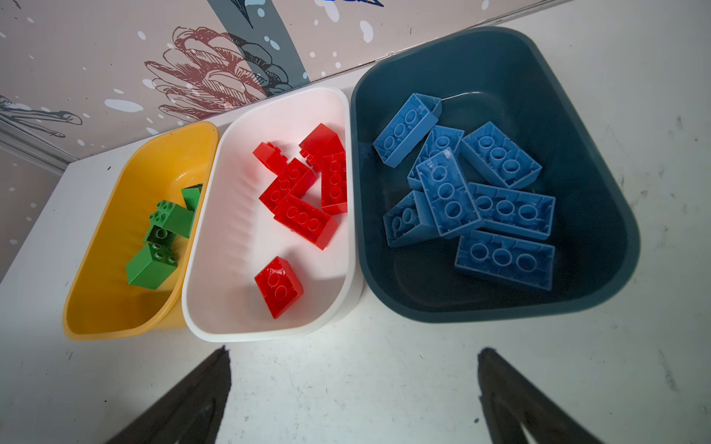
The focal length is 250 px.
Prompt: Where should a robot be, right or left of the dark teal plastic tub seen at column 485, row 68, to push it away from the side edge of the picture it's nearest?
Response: right

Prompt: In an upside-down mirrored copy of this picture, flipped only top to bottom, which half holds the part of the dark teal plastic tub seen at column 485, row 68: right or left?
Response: right

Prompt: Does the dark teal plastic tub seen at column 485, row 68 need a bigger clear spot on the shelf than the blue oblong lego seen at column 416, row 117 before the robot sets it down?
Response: yes

